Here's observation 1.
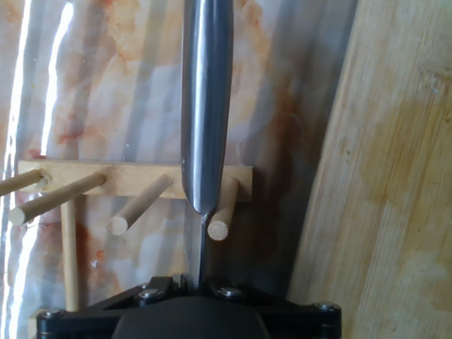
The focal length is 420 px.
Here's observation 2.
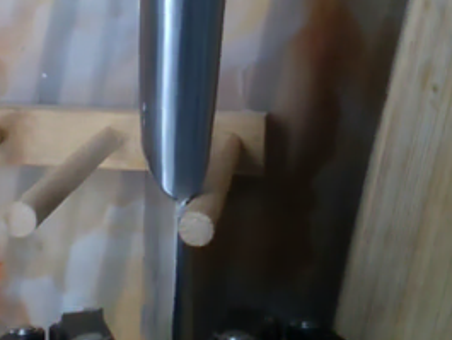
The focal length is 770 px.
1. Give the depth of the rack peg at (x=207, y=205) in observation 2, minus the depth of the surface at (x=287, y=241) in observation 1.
-93 mm
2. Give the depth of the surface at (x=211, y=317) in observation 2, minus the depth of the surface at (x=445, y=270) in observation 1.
41 mm
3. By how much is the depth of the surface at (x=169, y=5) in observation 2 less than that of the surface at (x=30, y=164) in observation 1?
116 mm
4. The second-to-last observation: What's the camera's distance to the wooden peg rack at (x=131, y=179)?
approximately 273 mm
